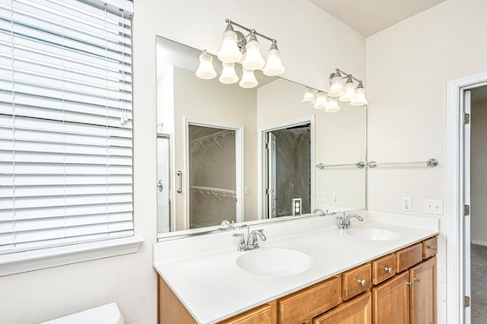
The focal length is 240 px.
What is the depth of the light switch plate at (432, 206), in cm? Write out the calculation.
Opposite edges: (423, 206), (443, 206)
True size ~ 15.7 cm
Size in pixels = 443 - 423 = 20 px
Depth = focal length * true size / size in pixels = 240 * 15.7 / 20 = 188.4 cm
